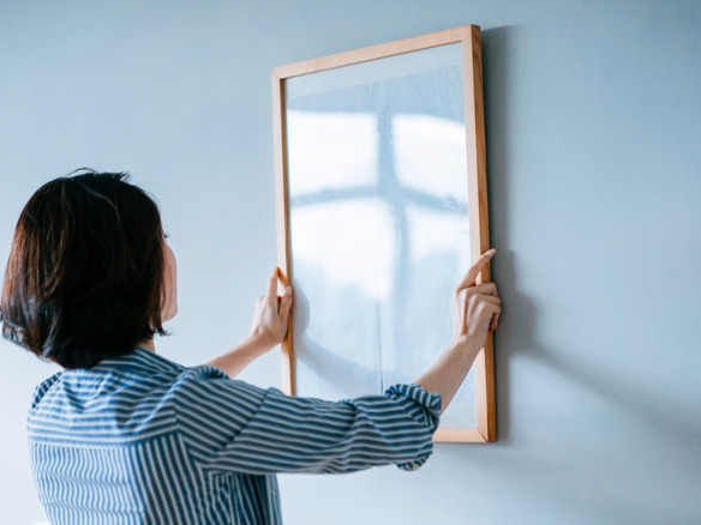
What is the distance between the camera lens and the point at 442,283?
4.31 feet

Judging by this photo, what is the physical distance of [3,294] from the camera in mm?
1019

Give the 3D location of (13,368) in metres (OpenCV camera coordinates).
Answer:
(-0.80, 0.25, 1.83)

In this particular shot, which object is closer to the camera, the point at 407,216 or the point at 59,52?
the point at 407,216

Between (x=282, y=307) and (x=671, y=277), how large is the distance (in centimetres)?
66

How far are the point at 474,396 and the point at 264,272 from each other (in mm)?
473

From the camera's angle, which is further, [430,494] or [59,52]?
[59,52]

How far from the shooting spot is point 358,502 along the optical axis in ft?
4.65

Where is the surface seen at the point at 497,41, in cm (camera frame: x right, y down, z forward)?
(24, -37, 131)

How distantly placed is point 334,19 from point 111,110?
22.5 inches

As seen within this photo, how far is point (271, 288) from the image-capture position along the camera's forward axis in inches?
57.0

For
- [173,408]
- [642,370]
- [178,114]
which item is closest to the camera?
[173,408]

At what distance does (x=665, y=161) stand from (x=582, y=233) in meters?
0.16

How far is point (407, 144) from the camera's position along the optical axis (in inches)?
52.9

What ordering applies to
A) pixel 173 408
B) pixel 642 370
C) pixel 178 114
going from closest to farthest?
pixel 173 408
pixel 642 370
pixel 178 114

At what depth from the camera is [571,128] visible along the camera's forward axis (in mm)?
1249

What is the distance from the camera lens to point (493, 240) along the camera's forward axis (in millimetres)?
1305

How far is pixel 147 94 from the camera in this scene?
5.46ft

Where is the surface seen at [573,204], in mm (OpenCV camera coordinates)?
(350, -92, 1248)

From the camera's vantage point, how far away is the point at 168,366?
991 mm

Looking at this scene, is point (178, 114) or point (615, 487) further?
point (178, 114)

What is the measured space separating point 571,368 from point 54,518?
0.79 metres

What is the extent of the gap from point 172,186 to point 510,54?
741 mm
